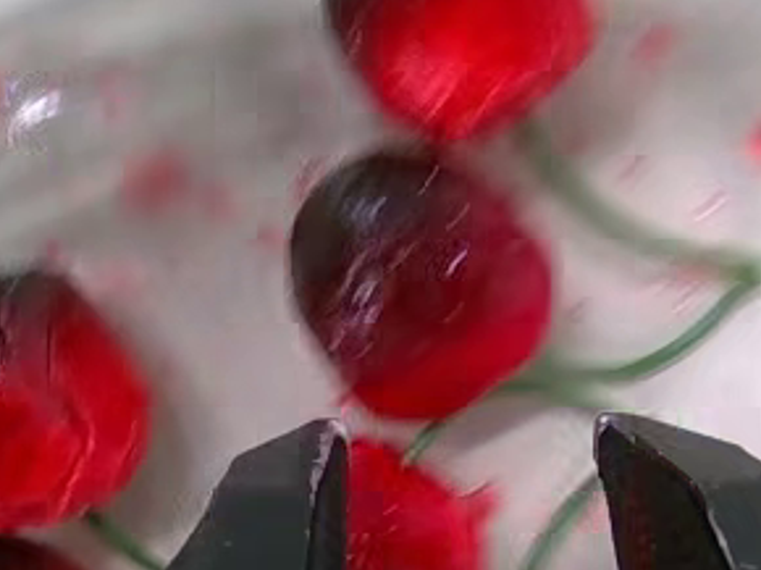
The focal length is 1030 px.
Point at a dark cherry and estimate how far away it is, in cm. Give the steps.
Location: (421, 279)
Edges: (341, 166), (492, 385)
Size in pixels = sqrt((492 - 341)^2 + (385 - 166)^2) = 266 px
Actual size: about 3.0 cm
Depth = focal length * actual size / size in pixels = 1030 * 3.0 / 266 = 11.6 cm
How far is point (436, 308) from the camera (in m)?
0.11
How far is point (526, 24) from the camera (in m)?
0.11
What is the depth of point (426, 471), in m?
0.13
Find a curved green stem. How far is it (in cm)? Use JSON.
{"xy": [111, 534], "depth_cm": 13.7}
